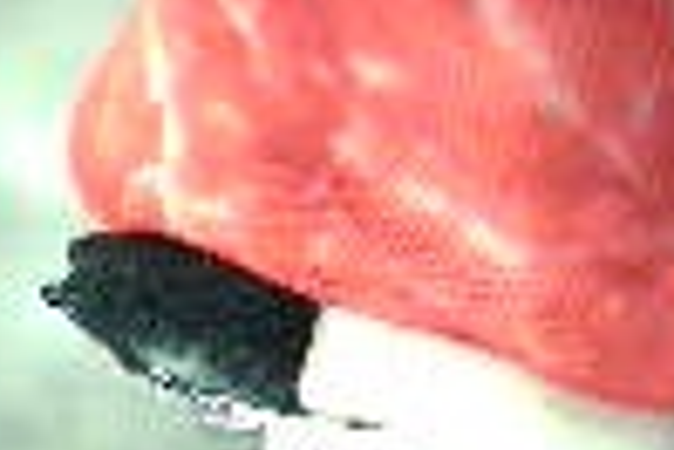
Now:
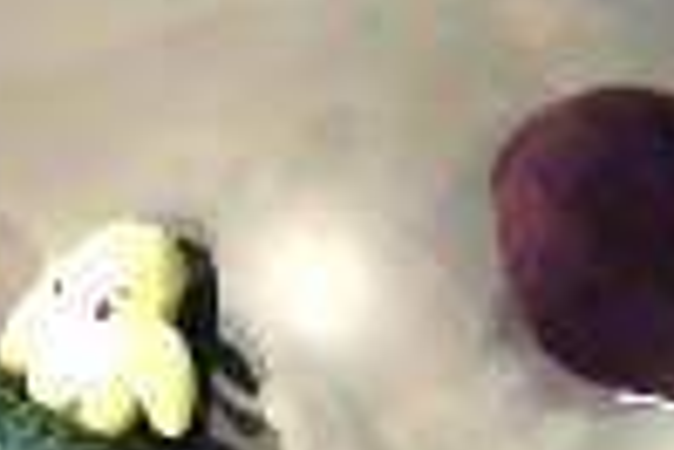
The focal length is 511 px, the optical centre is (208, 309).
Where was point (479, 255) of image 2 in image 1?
out of view
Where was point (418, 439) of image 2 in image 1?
out of view
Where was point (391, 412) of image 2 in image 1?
out of view
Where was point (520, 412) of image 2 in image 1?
out of view
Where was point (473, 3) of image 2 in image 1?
out of view
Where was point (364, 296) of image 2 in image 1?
out of view
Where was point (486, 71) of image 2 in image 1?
out of view
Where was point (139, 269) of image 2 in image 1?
out of view
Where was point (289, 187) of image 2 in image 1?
out of view
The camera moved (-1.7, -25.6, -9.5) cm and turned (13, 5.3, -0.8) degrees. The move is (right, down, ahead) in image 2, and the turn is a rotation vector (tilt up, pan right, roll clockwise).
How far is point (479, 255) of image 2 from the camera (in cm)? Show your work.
In image 1: out of view, so can't triangulate
Estimated depth ~ 18.0 cm
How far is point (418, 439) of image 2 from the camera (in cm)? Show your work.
In image 1: out of view, so can't triangulate
Estimated depth ~ 18.4 cm
